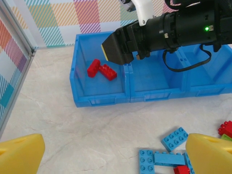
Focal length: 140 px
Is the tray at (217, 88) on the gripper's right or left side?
Right.
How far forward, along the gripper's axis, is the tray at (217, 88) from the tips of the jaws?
28.3 cm ahead.
